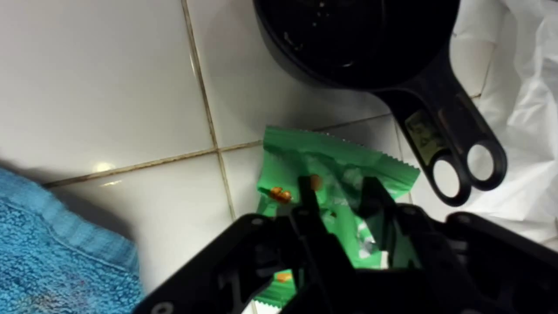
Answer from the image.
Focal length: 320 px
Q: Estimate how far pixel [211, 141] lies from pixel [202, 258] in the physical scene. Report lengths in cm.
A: Just about 8.8 centimetres.
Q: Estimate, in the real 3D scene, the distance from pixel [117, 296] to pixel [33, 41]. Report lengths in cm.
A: ~13.2 centimetres
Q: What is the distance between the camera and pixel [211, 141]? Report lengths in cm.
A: Pixel [211, 141] sits about 17.6 centimetres away.
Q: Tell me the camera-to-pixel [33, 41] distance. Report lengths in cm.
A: Pixel [33, 41] sits about 15.9 centimetres away.
